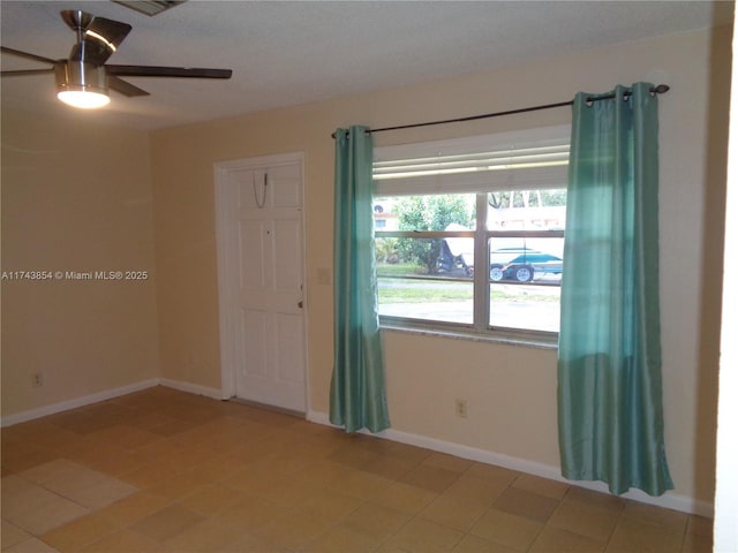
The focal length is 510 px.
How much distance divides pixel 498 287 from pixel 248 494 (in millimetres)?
1985

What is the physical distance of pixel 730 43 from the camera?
98.6 inches

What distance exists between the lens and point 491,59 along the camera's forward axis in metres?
2.91

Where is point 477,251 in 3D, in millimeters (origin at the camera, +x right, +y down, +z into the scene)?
(717, -163, 3344)

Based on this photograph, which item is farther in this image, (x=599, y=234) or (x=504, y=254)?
(x=504, y=254)

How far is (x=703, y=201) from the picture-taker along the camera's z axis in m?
2.56

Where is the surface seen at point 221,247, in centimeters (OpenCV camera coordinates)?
(-132, -26, 455)

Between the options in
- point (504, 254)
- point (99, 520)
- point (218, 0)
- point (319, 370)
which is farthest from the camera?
point (319, 370)

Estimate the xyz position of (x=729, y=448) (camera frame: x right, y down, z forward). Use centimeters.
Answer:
(42, 20, 59)

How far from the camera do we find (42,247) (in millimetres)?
4168

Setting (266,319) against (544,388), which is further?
(266,319)

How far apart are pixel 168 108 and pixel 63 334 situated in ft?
6.99

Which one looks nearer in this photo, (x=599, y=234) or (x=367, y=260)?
(x=599, y=234)

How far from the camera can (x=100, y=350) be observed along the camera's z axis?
15.2 feet

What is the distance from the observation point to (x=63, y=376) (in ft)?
14.4

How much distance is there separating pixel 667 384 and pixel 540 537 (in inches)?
41.3

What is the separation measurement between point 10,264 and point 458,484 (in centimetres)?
373

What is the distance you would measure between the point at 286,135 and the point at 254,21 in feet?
5.44

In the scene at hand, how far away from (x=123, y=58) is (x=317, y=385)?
2.60 metres

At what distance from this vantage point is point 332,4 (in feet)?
7.17

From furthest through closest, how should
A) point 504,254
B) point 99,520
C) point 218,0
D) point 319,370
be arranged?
point 319,370 → point 504,254 → point 99,520 → point 218,0

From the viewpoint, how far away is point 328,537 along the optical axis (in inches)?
100

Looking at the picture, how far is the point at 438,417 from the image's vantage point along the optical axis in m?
3.49
